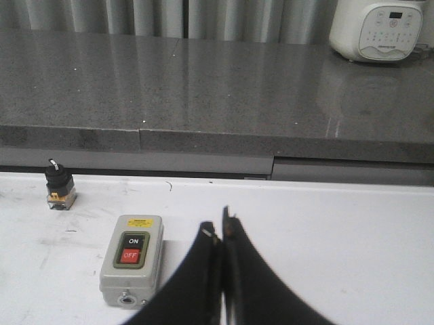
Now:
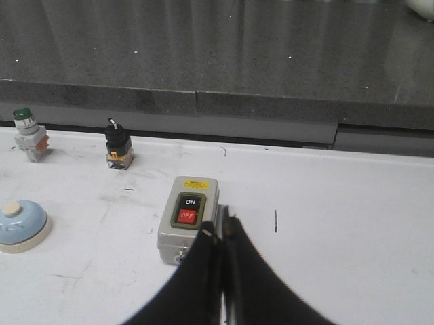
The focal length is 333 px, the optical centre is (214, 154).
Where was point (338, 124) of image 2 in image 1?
[273, 157]
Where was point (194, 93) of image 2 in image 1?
[138, 131]
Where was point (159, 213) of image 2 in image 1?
[102, 254]
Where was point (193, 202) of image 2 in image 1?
[136, 241]
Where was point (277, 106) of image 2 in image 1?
[217, 142]
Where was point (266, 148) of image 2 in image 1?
[210, 181]
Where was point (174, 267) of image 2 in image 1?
[118, 307]
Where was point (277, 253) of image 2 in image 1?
hidden
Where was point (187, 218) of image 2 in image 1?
[130, 258]
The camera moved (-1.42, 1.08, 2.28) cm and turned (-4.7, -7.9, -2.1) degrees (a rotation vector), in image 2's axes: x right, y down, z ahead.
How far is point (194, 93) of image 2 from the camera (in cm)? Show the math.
Same point in image 1: (138, 131)
Lens distortion: small
Corrected for the turn = (138, 131) rotated by (4.7, 7.9, 2.1) degrees = (186, 102)
Shift in y = 102 - 93 = 9 px, too small to triangulate
Depth ≈ 50.9 cm
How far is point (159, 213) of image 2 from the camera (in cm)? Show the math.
Same point in image 1: (102, 254)
Lens distortion: small
Corrected for the turn = (102, 254) rotated by (4.7, 7.9, 2.1) degrees = (150, 219)
Shift in x = 150 - 159 = -9 px, too small to triangulate
Depth ≈ 43.5 cm
